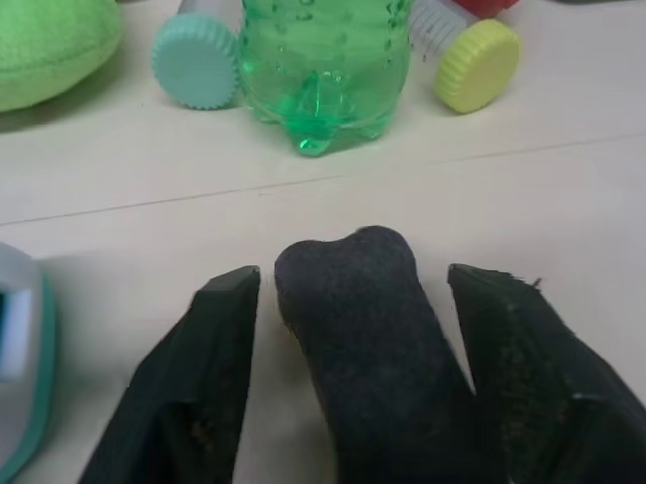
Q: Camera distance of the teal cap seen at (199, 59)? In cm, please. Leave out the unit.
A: 16.3
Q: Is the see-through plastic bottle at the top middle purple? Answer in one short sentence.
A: No, the see-through plastic bottle is green.
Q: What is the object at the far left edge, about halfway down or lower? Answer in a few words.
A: A white object with teal trim
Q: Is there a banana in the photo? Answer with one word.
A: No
